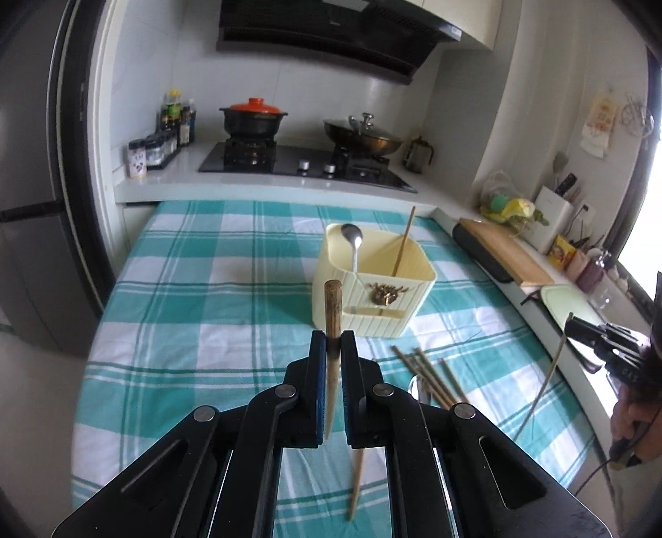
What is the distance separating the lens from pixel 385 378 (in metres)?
0.353

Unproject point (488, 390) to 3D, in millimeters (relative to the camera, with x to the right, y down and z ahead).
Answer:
(269, 206, 356)

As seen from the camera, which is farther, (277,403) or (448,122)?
(448,122)

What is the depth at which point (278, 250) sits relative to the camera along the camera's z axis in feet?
1.786

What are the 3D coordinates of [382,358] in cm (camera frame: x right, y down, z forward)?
(7.8, 13.7, 38.1)

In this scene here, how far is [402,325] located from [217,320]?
0.939ft

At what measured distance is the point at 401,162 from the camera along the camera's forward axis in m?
1.307

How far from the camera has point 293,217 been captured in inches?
26.32

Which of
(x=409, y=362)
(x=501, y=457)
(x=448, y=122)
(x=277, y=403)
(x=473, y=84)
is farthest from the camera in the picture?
(x=448, y=122)

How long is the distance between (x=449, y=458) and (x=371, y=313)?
0.326 meters

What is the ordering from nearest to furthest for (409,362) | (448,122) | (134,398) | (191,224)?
(134,398), (409,362), (191,224), (448,122)

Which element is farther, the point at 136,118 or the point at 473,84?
the point at 473,84

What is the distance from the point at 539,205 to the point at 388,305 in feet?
3.041

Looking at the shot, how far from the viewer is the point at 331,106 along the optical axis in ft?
3.518

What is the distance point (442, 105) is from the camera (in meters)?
1.045

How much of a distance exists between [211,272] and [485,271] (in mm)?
691

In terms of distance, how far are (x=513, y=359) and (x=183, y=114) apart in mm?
1330

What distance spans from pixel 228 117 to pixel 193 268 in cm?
60.3

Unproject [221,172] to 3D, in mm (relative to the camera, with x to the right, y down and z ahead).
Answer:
(-324, -287, 697)

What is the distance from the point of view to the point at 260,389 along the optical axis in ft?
0.983

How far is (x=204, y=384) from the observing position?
11.12 inches

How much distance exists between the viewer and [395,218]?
799mm

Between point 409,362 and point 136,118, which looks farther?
point 136,118
